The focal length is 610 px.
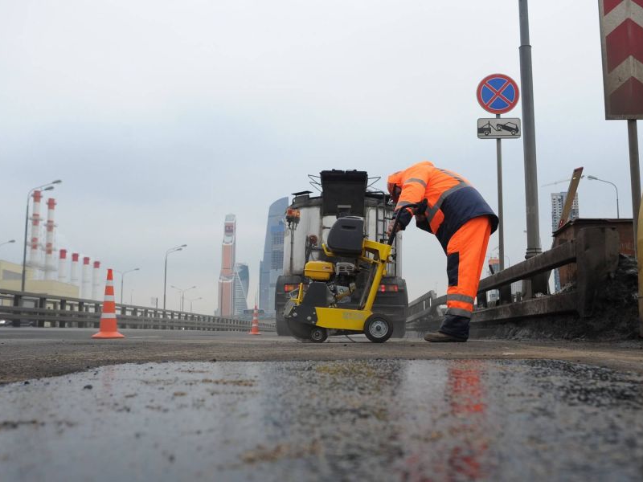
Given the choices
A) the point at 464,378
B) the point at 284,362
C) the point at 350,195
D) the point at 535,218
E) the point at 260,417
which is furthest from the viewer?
the point at 350,195

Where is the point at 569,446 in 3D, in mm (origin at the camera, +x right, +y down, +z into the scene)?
(427, 354, 1044)

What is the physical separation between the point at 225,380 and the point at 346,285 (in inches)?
175

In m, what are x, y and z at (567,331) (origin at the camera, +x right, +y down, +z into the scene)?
(2.31, 0.85, 5.70)

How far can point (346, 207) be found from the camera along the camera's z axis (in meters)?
11.7

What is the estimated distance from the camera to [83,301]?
66.2 feet

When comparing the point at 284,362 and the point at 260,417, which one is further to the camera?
the point at 284,362

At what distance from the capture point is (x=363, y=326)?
625 centimetres

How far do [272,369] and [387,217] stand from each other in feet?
31.4

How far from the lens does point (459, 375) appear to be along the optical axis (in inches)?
86.8

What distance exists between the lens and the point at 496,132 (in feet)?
29.7

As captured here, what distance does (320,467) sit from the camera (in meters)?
0.94

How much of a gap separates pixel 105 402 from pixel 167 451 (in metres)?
0.69

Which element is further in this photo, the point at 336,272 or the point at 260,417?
the point at 336,272

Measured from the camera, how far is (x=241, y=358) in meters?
3.18

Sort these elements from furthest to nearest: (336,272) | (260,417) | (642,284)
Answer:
(336,272)
(642,284)
(260,417)

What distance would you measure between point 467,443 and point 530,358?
2000mm

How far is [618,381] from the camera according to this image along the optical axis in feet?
6.28

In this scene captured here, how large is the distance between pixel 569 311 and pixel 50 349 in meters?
4.41

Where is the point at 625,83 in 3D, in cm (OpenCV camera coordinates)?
(262, -135, 520)

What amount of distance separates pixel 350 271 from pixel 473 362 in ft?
11.6

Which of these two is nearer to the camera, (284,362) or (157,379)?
(157,379)

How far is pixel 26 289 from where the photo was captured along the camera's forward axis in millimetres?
79974
